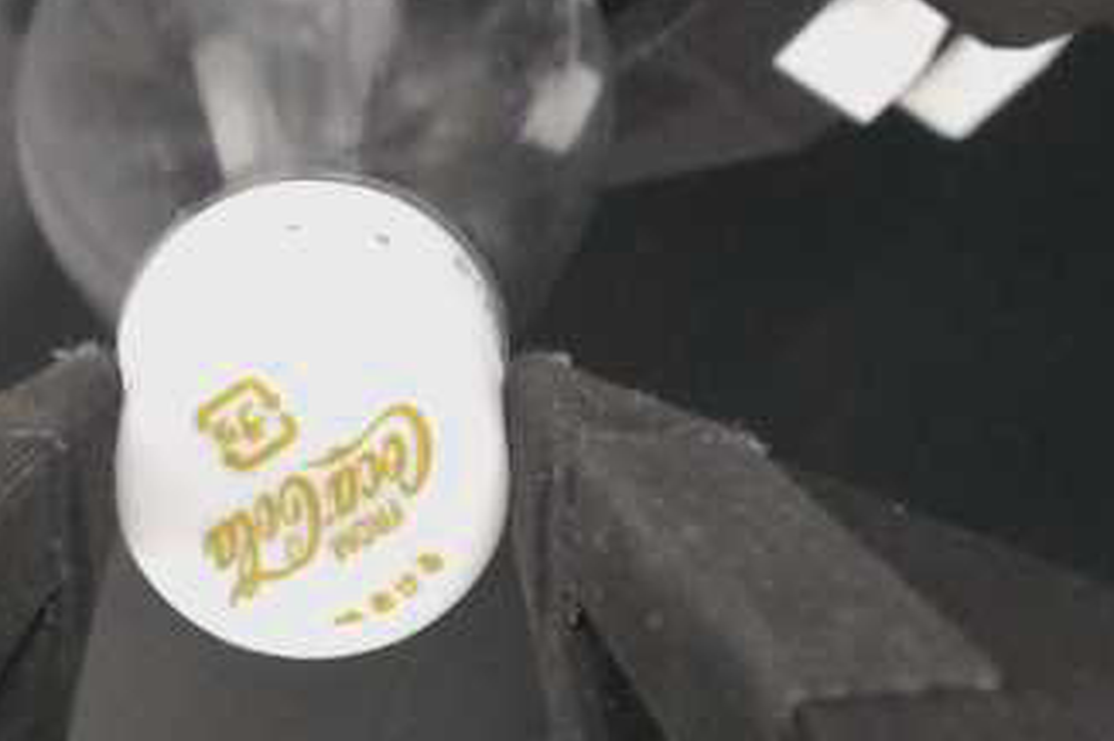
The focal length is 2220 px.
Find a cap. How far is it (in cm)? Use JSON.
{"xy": [312, 332], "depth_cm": 16.9}
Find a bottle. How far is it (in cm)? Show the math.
Position in the image: (319, 59)
Opposite edges: (19, 92), (572, 246)
Size in pixels = √((572 - 19)² + (246 - 92)²) = 574 px
True size ≈ 6.4 cm
Distance from the camera = focal length × true size / size in pixels = 2220 × 6.4 / 574 = 24.8 cm
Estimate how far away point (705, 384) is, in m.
0.372
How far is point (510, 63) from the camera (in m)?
0.236
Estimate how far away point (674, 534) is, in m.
0.113
